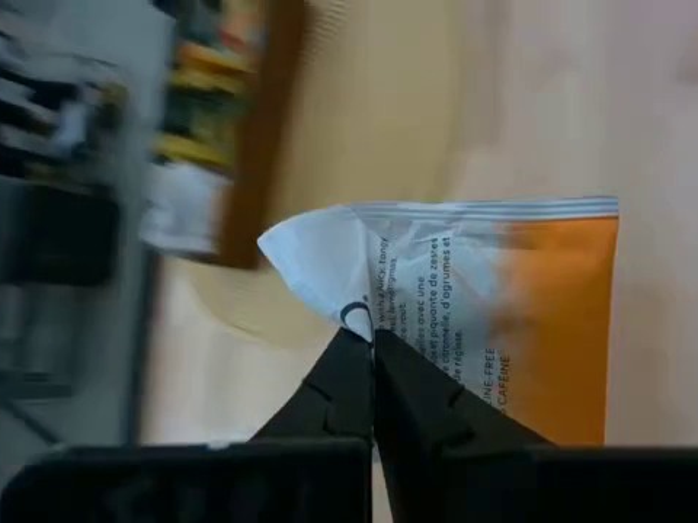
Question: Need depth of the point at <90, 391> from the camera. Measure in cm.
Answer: 248.4

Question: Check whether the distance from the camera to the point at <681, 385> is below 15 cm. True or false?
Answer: false

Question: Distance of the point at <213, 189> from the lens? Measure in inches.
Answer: 15.6

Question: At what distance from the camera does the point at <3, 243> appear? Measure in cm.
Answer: 225.2

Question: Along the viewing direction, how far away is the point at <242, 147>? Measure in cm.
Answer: 38.7

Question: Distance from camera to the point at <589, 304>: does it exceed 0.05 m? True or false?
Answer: true

